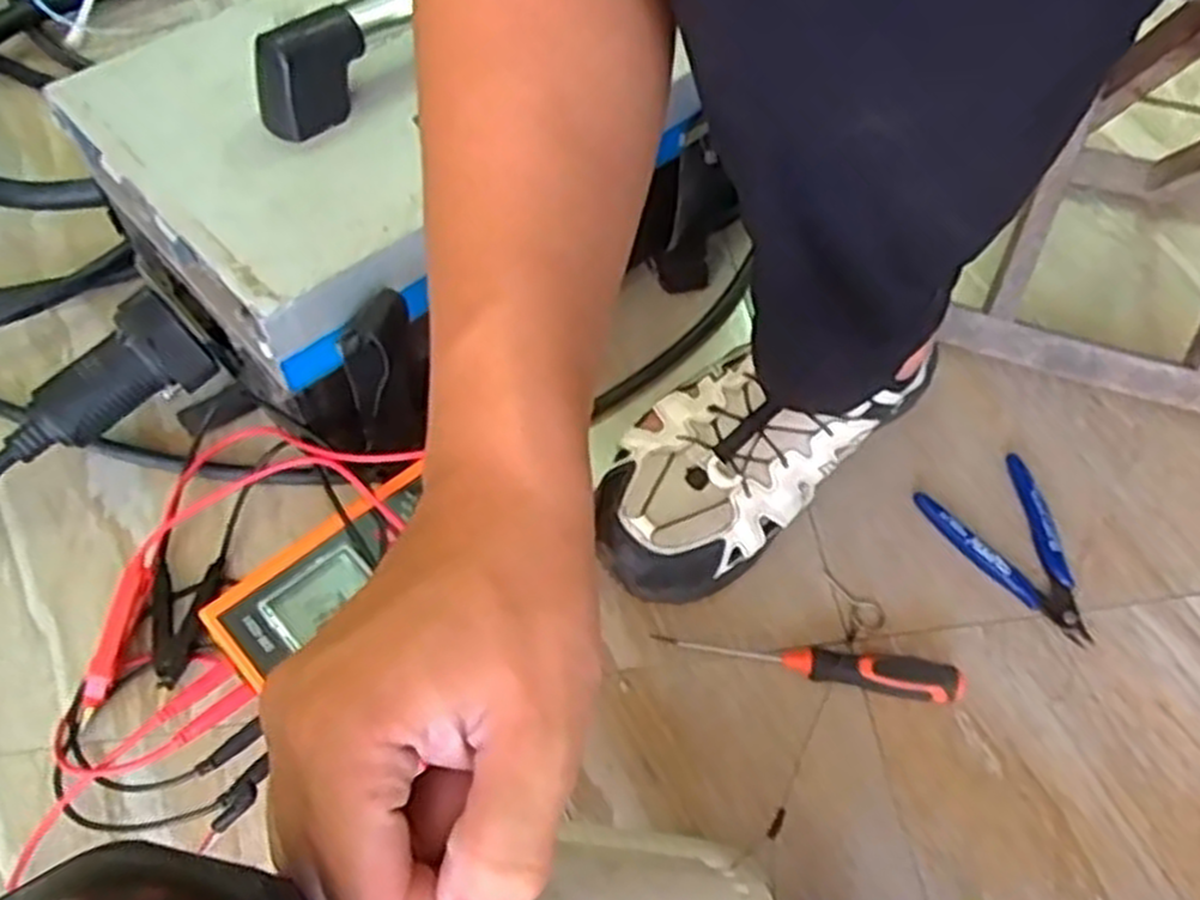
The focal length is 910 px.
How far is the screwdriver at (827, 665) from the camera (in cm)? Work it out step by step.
Edge pixels: (653, 637), (964, 681)
Real size across the line of sight ≈ 17.4 cm
Size in the image = √((964 − 653)² + (681 − 637)²) = 314 px
Depth = focal length × real size / size in the image = 910 × 17.4 / 314 = 50.4 cm
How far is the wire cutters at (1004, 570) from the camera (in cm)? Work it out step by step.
Edge pixels: (1006, 466), (1092, 641)
Real size across the line of sight ≈ 11.7 cm
Size in the image = √((1092 − 1006)² + (641 − 466)²) = 195 px
Depth = focal length × real size / size in the image = 910 × 11.7 / 195 = 54.6 cm
